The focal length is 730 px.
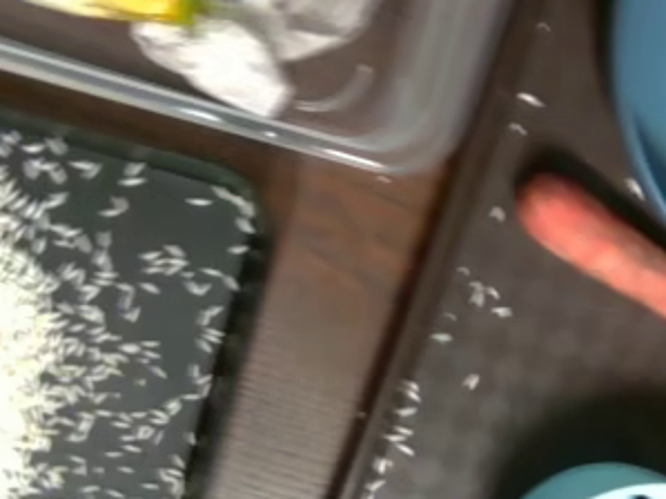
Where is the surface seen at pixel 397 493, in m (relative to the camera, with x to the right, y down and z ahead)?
(0.028, 0.105, 0.306)

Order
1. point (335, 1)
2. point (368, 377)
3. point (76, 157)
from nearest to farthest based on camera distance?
point (335, 1)
point (76, 157)
point (368, 377)

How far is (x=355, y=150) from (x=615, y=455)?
0.574 feet

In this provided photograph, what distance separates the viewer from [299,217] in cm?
29.0

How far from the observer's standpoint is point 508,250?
29.6cm

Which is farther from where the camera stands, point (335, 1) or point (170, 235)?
point (170, 235)

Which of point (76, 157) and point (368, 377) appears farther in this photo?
point (368, 377)

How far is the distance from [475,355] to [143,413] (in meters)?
0.139

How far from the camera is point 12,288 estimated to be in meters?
0.282

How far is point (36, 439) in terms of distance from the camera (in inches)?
11.46

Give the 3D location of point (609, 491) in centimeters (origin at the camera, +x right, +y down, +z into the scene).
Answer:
(11.2, 9.8, 28.7)

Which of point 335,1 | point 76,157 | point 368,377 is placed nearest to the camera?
point 335,1

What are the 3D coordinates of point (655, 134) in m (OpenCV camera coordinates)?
(0.130, -0.046, 0.290)

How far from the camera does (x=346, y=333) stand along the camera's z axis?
0.298 metres

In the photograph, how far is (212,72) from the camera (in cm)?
24.6

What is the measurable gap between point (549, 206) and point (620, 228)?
3.0 centimetres

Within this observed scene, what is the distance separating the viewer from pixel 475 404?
0.304m

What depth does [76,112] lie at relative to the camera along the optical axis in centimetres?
27.9

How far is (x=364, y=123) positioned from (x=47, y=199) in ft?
0.411

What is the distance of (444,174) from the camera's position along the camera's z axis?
0.957ft

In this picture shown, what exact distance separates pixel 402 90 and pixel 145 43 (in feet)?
0.319

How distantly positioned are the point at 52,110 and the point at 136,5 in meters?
0.062
